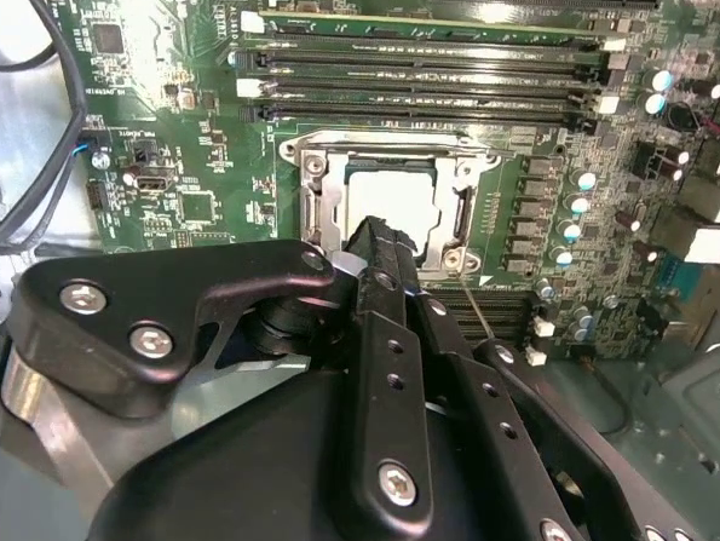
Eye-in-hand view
How far does the camera sit from the thin metal lever rod at (481, 316)?
Answer: Roughly 262 mm.
depth of the point at (547, 230)
Answer: Roughly 245 mm.
I wonder if the point at (50, 58) is further away from the camera than the point at (327, 341).
Answer: Yes.
When you look at this picture and think about how far things are from the camera, which would you say is nearer, the point at (385, 272) or the point at (667, 335)?
Answer: The point at (385, 272).
closest to cam between the silver cpu cover at (322, 212) and the point at (540, 367)?
Answer: The silver cpu cover at (322, 212).
Report the depth value at the point at (278, 206).
Answer: Roughly 233 mm.
